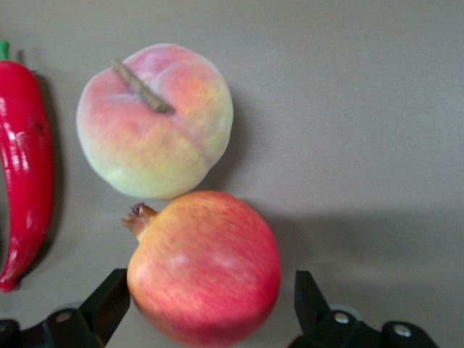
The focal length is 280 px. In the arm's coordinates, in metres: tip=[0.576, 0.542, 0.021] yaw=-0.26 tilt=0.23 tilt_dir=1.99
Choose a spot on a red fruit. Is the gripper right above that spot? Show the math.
Red fruit: at (206, 267)
Where the gripper would land: (215, 277)
Error right in the picture ≈ 0.007 m (measured parallel to the ground, though from here the point appears left of the landing spot)
Error up in the picture ≈ 0.020 m
Picture right, in the arm's axes = (cos(yaw), sin(yaw)) = (cos(-0.26), sin(-0.26)) = (0.966, -0.257)
Picture up, in the arm's axes = (-sin(yaw), cos(yaw)) = (0.257, 0.966)
Move = error right × picture right + error up × picture up = 0.007 × (0.966, -0.257) + 0.020 × (0.257, 0.966) = (0.012, 0.018) m
Goal = tip + move = (0.576, 0.542) + (0.012, 0.018) = (0.588, 0.560) m
Distance to move = √(0.012² + 0.018²) = 0.022 m
Lined up (within 0.02 m)? 0.022 ≥ 0.02, so no
